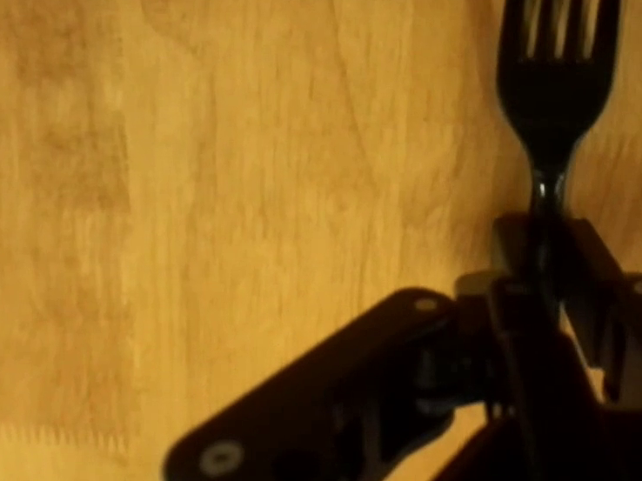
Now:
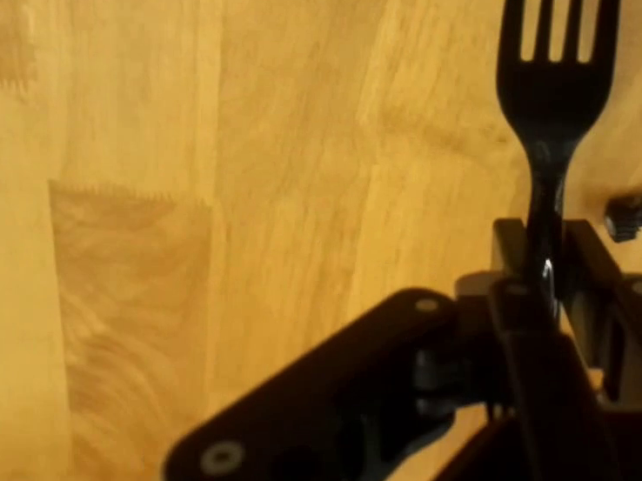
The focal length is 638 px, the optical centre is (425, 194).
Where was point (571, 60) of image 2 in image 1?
moved
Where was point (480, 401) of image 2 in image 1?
on the gripper
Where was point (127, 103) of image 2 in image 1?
hidden
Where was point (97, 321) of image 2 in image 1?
out of view
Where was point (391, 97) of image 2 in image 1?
out of view
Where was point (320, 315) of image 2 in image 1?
out of view
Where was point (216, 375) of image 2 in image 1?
out of view
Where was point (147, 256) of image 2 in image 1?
out of view
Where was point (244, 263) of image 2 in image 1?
out of view
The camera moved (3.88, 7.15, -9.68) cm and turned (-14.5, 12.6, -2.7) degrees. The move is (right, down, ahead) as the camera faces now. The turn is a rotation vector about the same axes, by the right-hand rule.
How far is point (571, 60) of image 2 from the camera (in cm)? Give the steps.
Match in image 1: it moved, so can't triangulate
Depth by eye ≈ 15.6 cm
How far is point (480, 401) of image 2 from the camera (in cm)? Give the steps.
Match in image 1: it moves with the camera, so can't triangulate
Depth by eye ≈ 12.6 cm
